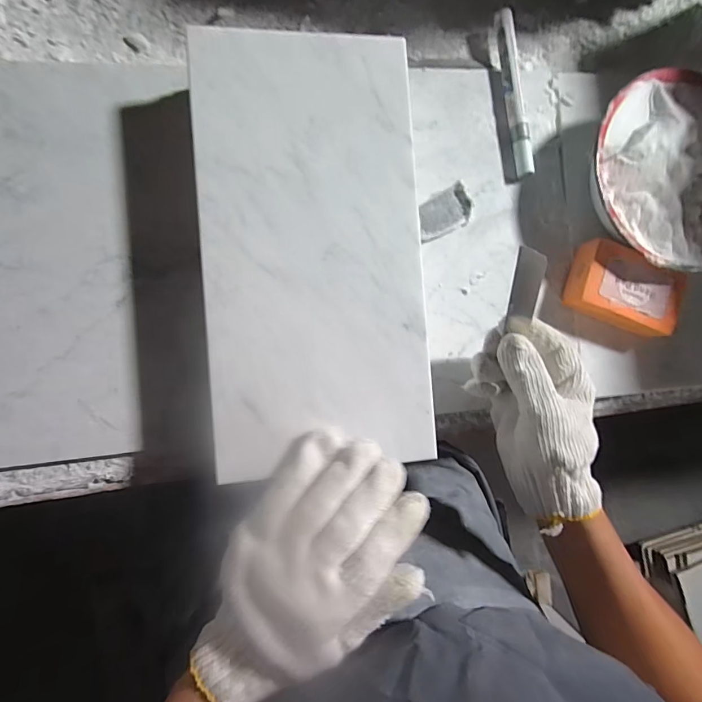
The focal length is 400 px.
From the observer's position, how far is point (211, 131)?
268mm

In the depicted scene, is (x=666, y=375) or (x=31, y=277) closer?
(x=31, y=277)

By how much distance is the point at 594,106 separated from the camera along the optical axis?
1.237 feet

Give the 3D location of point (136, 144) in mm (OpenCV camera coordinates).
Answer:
(-169, -164, 317)

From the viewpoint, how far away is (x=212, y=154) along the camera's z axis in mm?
268

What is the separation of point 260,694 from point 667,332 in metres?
0.407

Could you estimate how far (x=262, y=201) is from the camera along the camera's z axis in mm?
273

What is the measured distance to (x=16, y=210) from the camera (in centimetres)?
30.4

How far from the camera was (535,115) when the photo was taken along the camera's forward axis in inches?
14.64

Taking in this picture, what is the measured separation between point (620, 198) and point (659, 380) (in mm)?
179

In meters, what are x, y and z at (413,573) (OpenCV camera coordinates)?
(0.037, 0.130, 0.235)

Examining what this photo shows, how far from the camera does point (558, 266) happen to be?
1.218 feet

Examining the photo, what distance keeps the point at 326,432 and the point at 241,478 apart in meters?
0.063

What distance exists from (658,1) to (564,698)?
0.614 metres

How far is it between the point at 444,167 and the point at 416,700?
0.368m

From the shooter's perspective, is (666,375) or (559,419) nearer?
(559,419)

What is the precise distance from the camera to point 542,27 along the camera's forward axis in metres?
0.389

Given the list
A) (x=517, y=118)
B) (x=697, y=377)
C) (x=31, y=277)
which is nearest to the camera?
(x=31, y=277)

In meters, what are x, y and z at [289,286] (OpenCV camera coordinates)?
(-0.042, -0.044, 0.274)

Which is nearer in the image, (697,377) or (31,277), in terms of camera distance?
(31,277)

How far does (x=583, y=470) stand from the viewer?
0.890ft

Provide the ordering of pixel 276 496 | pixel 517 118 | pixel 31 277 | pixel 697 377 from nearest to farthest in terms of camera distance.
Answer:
pixel 276 496 < pixel 31 277 < pixel 517 118 < pixel 697 377

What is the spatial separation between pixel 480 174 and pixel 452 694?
36.9 cm
